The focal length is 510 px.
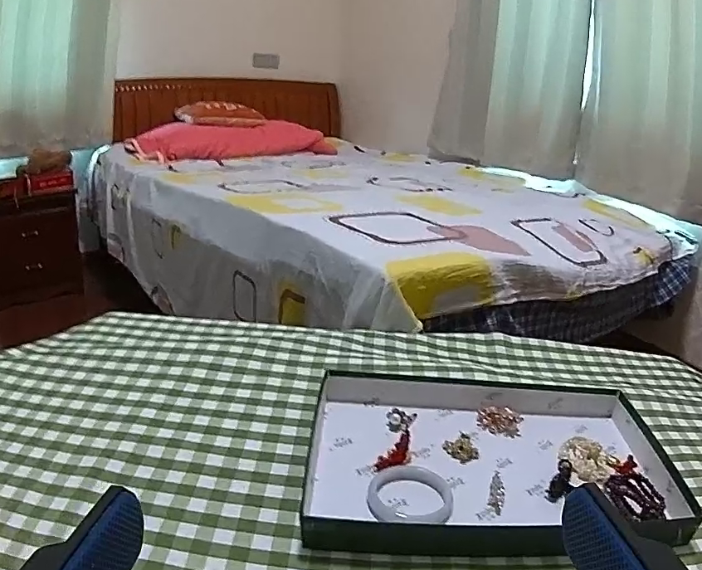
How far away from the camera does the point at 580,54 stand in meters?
1.758

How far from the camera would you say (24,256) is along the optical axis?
6.095 feet

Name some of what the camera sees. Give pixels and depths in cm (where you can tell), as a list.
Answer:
- pale jade bangle (410, 498)
- red tasselled charm (402, 450): 42.6 cm
- shallow dark green tray (321, 528): 31.8 cm
- dark nightstand (31, 245): 186.4 cm
- bed (354, 236): 88.3 cm
- cream bead string (582, 460)

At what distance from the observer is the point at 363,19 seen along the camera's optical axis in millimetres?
2776

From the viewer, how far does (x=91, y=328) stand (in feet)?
2.234

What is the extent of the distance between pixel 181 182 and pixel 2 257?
1.015m

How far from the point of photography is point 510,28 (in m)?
1.927

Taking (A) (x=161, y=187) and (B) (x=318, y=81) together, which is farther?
(B) (x=318, y=81)

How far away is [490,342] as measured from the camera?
2.347 ft

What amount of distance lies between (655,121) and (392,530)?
179.8cm

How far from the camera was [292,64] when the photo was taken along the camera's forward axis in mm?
2840

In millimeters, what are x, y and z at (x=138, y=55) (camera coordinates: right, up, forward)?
(-1074, 1205, 2277)

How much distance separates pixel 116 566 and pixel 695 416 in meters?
0.659

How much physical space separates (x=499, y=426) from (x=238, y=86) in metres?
2.593

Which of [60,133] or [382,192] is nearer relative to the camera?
[382,192]

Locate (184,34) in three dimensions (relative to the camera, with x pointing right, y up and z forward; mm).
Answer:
(-871, 1356, 2395)

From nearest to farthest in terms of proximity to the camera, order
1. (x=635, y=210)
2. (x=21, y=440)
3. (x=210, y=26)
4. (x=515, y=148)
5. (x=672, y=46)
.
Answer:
(x=21, y=440), (x=672, y=46), (x=635, y=210), (x=515, y=148), (x=210, y=26)

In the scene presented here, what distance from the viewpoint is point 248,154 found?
2178 millimetres
